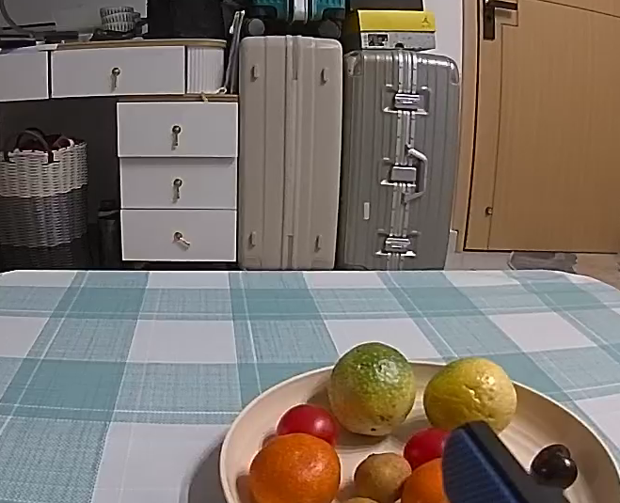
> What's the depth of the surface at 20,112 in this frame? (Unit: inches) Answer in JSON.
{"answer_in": 72.8}
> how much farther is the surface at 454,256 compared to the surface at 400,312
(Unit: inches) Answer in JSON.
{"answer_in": 68.7}
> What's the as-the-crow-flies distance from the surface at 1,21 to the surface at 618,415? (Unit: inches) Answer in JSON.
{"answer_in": 84.9}
